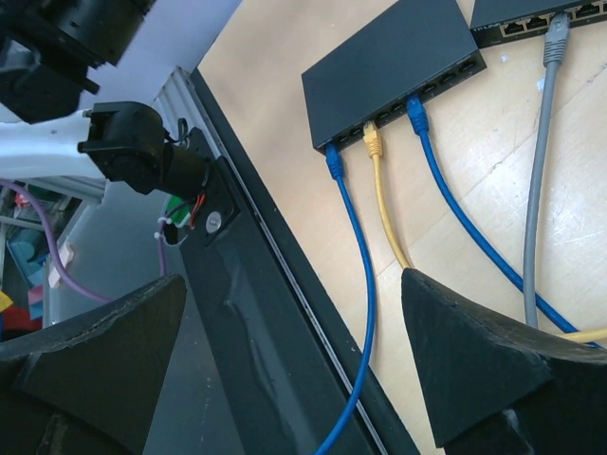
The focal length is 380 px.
### How far is the grey plug at column 557, row 27 beyond where the jaws currently end, along the gripper axis?
A) 104 millimetres B) 179 millimetres C) 309 millimetres
B)

